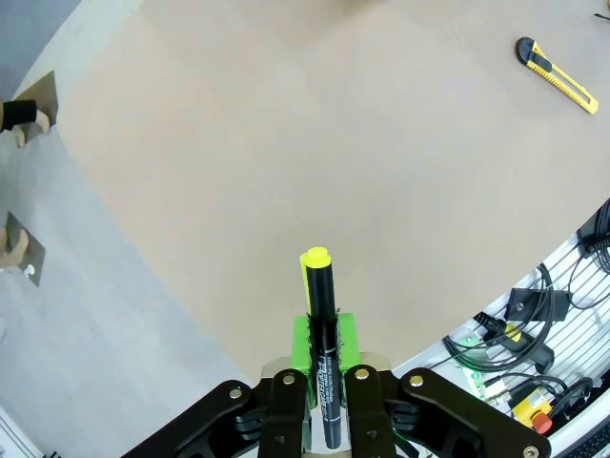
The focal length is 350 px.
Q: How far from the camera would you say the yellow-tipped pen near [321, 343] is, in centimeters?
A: 13.3 cm from the camera.
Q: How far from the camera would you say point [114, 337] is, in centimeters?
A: 152.8 cm from the camera.
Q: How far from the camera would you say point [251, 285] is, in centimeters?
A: 42.8 cm from the camera.
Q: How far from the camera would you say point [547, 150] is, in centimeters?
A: 34.7 cm from the camera.
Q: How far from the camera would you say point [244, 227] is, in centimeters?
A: 41.1 cm from the camera.
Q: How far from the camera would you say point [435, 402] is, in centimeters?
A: 9.1 cm from the camera.
